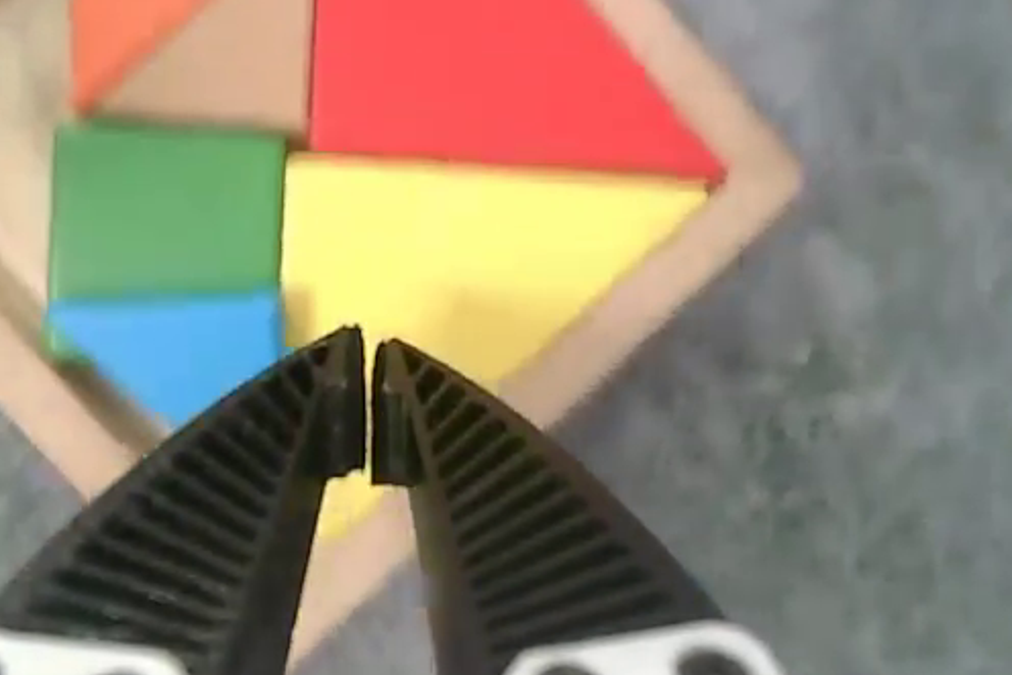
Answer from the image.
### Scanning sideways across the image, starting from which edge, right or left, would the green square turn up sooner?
Left

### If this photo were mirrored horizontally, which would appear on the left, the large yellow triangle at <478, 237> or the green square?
The large yellow triangle

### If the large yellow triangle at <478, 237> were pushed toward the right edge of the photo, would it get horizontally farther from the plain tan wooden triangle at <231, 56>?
Yes

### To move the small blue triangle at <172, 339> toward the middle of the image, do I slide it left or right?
Right

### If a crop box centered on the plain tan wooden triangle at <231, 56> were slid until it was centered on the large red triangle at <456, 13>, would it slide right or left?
Right

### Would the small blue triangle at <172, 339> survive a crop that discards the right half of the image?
Yes

